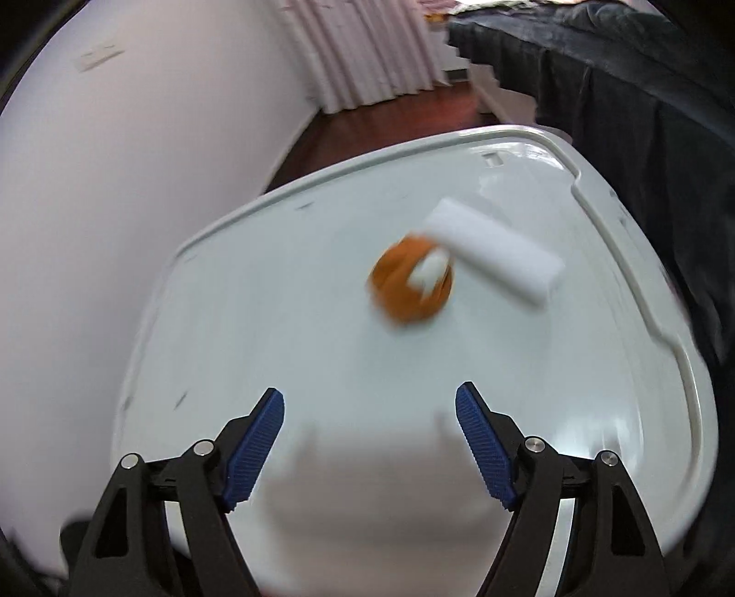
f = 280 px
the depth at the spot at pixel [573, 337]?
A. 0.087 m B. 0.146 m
B.
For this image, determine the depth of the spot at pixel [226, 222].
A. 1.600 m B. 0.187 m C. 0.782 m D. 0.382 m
D.
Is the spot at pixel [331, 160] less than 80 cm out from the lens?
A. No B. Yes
A.
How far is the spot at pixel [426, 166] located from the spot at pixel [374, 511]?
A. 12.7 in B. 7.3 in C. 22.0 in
A.
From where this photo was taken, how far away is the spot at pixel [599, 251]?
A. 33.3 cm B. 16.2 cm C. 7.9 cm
B.
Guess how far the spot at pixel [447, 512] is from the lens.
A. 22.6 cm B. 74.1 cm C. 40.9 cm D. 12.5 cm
D.
